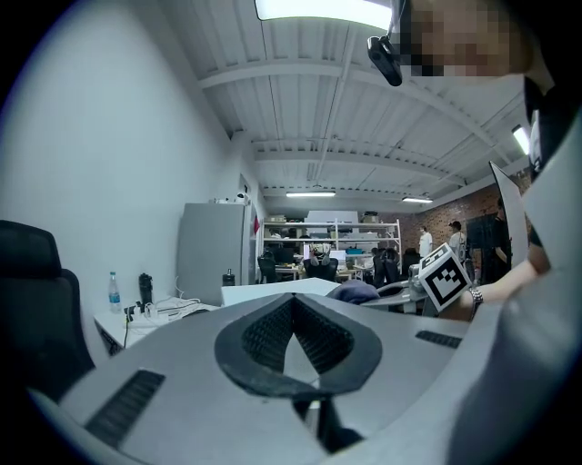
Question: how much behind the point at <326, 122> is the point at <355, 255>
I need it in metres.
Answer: 1.74

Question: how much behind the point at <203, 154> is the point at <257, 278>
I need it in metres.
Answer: 1.75

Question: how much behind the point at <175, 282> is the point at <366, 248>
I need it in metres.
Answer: 3.10

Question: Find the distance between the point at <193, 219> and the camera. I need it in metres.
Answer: 0.92

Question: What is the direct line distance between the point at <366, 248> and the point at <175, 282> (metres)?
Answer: 4.53

